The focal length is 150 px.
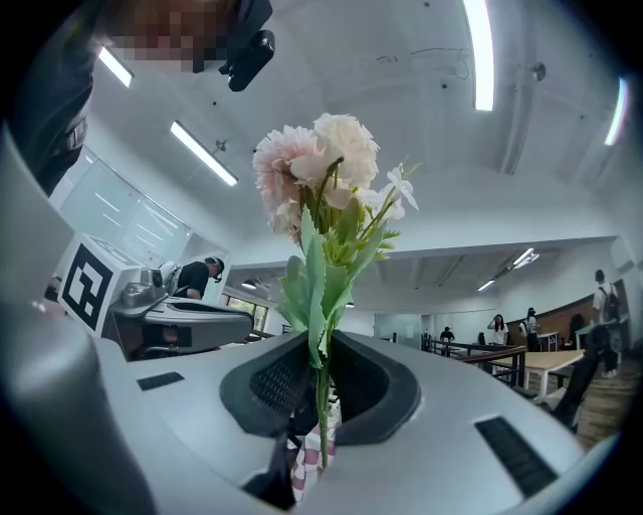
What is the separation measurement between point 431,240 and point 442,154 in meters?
1.83

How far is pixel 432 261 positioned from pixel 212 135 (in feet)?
23.47

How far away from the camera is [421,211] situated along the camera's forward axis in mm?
2111

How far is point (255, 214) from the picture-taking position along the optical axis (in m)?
4.19

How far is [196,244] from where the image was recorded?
9.908 feet

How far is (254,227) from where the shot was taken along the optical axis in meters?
4.05

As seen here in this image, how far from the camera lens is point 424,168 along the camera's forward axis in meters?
2.38

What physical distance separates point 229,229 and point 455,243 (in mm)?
4743

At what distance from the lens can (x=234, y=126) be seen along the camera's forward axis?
214.2 centimetres

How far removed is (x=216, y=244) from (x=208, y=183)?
157.2 centimetres

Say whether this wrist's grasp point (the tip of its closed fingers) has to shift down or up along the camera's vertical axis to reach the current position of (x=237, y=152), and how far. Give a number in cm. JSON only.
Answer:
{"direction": "up", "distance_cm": 228.8}

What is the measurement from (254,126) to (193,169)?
1.88 meters

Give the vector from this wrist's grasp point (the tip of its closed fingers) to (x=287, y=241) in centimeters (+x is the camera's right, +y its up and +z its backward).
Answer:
(-69.3, 36.5, -303.5)

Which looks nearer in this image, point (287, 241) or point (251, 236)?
point (287, 241)

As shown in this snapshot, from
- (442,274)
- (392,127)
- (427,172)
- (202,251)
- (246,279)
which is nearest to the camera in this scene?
(392,127)

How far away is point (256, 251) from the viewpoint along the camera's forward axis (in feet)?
11.39

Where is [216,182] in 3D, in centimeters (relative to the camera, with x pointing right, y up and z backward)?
(-258.1, 183.1, -309.9)

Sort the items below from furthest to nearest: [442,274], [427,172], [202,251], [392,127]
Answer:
[442,274] → [202,251] → [427,172] → [392,127]

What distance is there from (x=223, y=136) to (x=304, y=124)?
1739 millimetres

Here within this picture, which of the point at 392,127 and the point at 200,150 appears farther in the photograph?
the point at 392,127

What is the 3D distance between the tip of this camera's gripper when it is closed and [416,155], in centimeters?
341.6

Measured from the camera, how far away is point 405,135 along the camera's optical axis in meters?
2.01

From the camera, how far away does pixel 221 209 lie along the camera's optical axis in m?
3.52

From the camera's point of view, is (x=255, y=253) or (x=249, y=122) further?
(x=255, y=253)

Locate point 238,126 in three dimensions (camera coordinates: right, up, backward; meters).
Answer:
(-1.571, 2.486, -2.150)

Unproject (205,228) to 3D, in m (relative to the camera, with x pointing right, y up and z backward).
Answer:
(-2.784, 0.672, -3.115)

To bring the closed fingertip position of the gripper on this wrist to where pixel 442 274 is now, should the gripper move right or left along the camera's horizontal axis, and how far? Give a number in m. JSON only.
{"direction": "right", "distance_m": 5.004}
